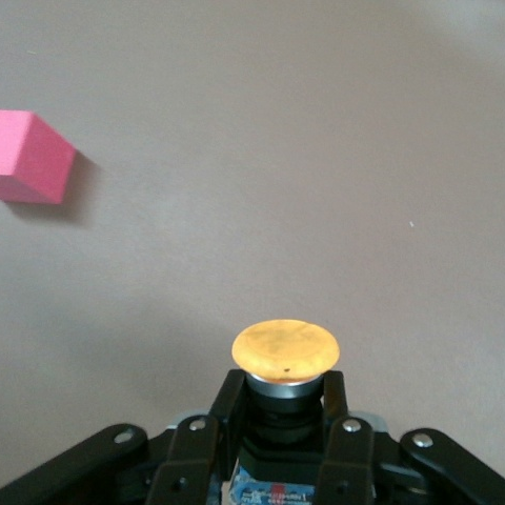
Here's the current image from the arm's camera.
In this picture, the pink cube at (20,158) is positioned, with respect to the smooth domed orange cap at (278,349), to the left.
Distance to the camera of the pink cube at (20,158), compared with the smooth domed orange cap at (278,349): farther.
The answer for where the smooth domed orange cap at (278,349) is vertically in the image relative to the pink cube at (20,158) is down.
